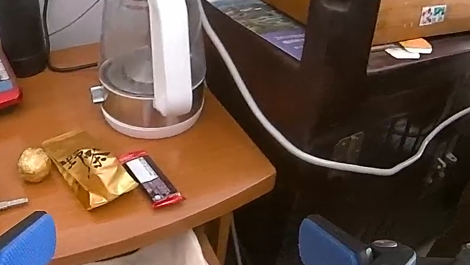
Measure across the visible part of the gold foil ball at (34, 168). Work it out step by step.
Actual size ≈ 3.9 cm
Edges: (25, 149), (41, 181)
Apparent size = √((41 − 25)² + (181 − 149)²) = 36 px
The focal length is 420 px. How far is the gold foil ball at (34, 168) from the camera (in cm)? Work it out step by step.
Depth = focal length × actual size ÷ apparent size = 420 × 3.9 ÷ 36 = 45.5 cm
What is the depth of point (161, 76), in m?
0.433
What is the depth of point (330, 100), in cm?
41.8
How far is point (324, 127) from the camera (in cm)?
43.7
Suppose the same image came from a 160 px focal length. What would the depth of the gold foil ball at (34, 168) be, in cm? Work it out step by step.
Depth = focal length × actual size ÷ apparent size = 160 × 3.9 ÷ 36 = 17.3 cm
